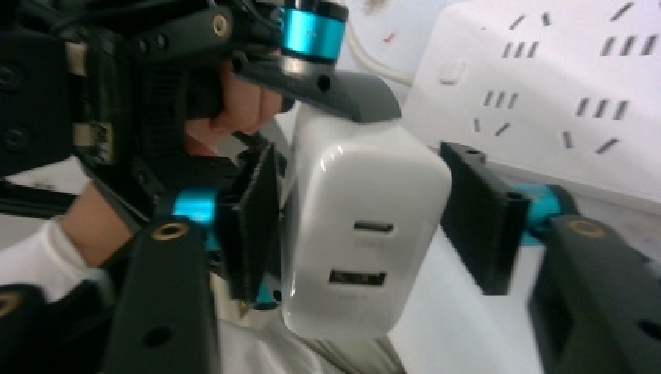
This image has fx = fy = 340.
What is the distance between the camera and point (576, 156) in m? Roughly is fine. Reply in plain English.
The depth of point (576, 156) is 0.13 m.

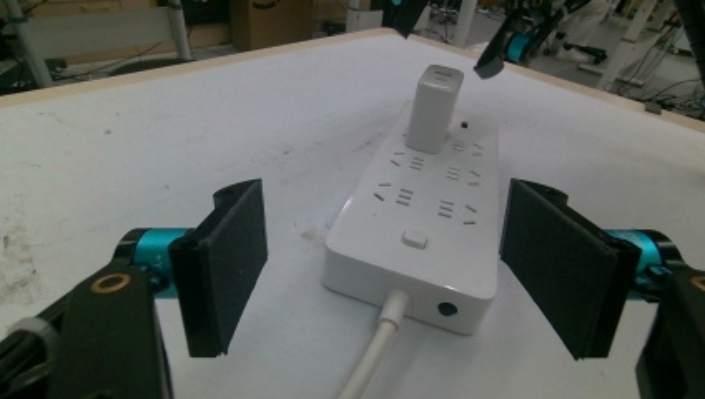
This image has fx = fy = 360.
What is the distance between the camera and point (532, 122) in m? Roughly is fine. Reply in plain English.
The depth of point (532, 122) is 0.41 m.

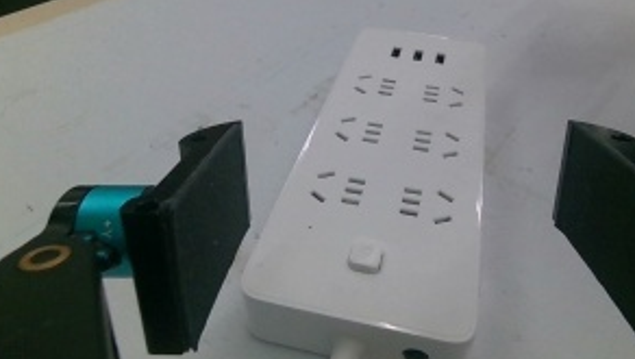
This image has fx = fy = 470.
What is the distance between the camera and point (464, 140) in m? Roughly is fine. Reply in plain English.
The depth of point (464, 140) is 0.23 m.

